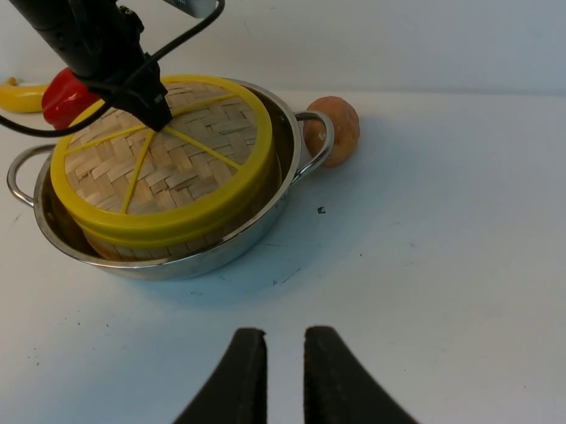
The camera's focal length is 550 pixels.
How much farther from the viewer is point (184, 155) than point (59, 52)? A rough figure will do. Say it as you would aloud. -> Twelve centimetres
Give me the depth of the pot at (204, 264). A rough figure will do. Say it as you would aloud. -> Fifty-one centimetres
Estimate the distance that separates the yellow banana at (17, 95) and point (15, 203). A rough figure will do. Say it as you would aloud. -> Nineteen centimetres
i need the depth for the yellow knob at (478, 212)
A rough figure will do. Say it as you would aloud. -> Not in frame
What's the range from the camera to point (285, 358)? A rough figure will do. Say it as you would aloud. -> Forty-eight centimetres
